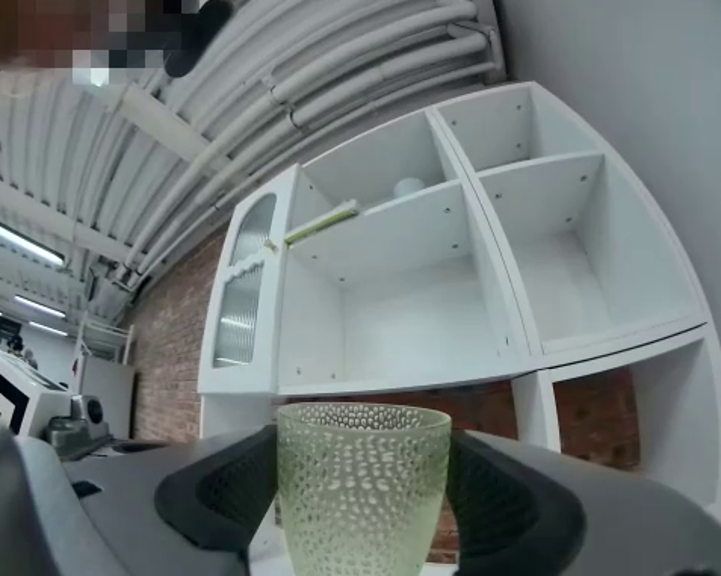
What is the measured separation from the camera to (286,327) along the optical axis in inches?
17.39

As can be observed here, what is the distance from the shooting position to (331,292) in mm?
638

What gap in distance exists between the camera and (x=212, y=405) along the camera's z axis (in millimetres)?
487

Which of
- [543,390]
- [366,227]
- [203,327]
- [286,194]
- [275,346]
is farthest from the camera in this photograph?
[203,327]

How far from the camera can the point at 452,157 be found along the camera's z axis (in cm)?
40.0

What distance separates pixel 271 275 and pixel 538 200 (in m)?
0.578

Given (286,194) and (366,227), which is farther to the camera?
(286,194)

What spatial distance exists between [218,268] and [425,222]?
0.593 metres

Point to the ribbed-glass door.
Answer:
(239, 321)

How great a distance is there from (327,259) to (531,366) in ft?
1.538

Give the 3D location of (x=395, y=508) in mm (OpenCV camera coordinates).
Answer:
(11, 72, 55)

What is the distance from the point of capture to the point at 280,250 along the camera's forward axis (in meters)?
0.498

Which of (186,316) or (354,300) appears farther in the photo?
(186,316)

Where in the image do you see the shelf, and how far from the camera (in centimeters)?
(410, 301), 58.3 centimeters

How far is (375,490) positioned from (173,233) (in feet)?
7.303

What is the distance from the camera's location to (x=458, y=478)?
0.066 metres

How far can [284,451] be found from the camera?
69mm

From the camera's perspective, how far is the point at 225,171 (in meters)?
1.237

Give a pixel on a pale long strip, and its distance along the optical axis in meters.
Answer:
[321, 224], 0.469 meters

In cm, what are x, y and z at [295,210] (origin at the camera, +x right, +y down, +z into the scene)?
(-17.0, -20.4, 58.1)

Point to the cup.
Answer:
(362, 528)
